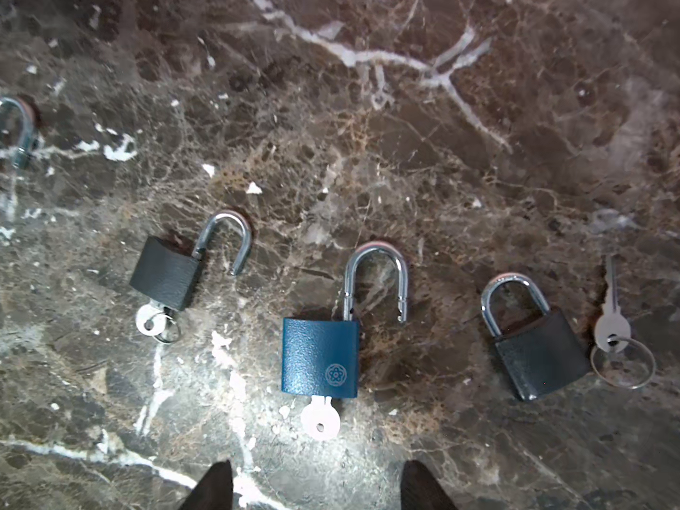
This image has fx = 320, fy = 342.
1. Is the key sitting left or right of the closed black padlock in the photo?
left
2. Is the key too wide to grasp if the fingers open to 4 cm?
No
